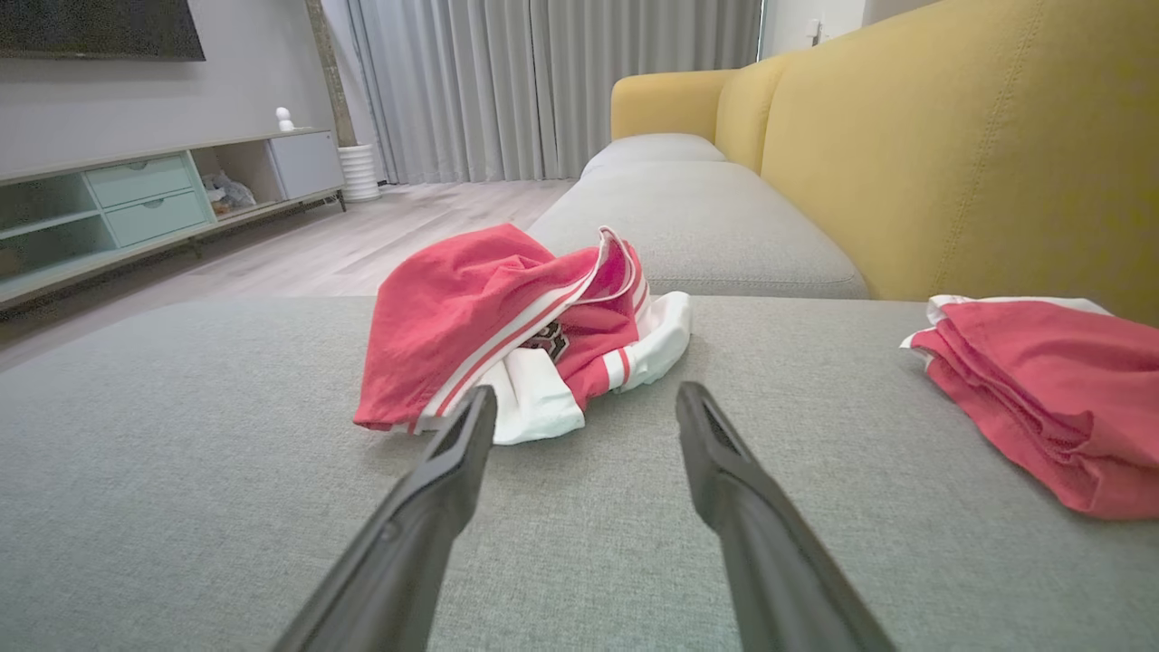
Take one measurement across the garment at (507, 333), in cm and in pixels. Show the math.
Real size ≈ 19.0 cm
Edges: (371, 330), (687, 339)
Apparent size = √((687 - 371)² + (339 - 330)²) = 316 px
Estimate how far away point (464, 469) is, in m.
0.08
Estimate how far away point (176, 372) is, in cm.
34.4
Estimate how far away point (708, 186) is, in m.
0.98
